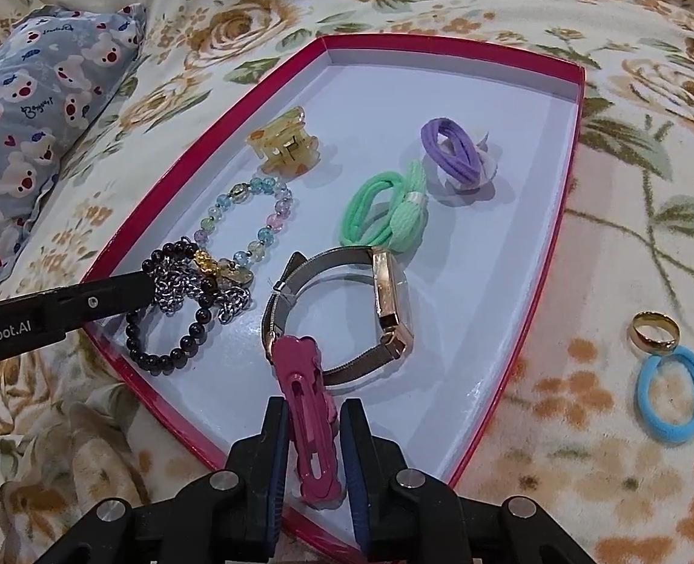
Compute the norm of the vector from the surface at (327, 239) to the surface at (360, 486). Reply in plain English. Straight-line distance, the surface at (327, 239) to the surface at (360, 486): 124 mm.
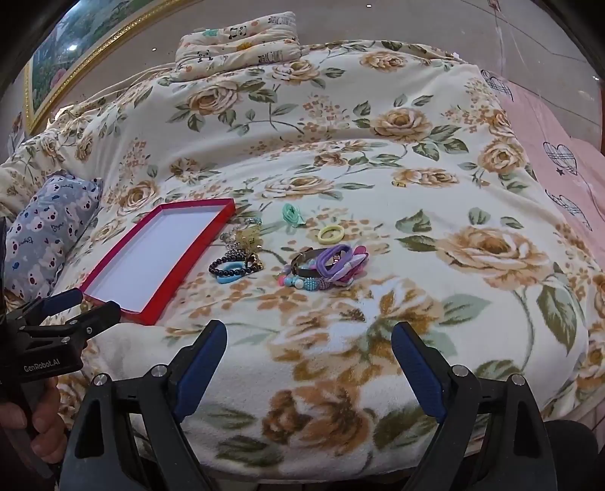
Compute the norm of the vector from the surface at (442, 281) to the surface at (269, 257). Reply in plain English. Straight-line distance, the surface at (442, 281) to the surface at (269, 257): 214 mm.
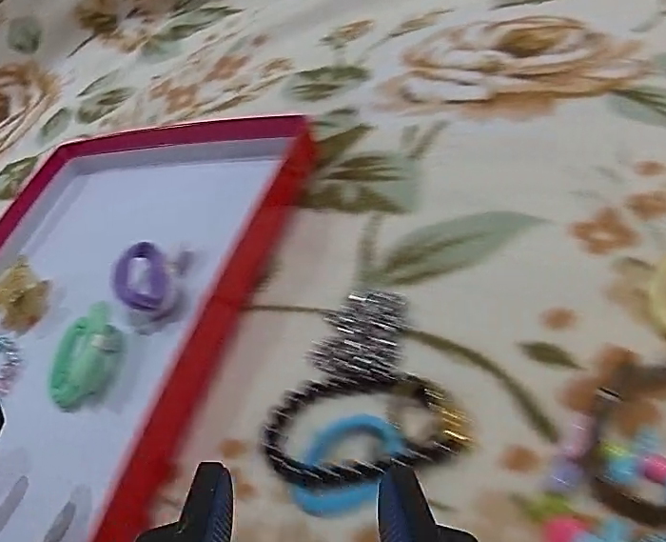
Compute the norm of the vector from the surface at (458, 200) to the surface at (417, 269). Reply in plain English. Straight-line distance, the surface at (458, 200) to the surface at (417, 269): 43 mm.
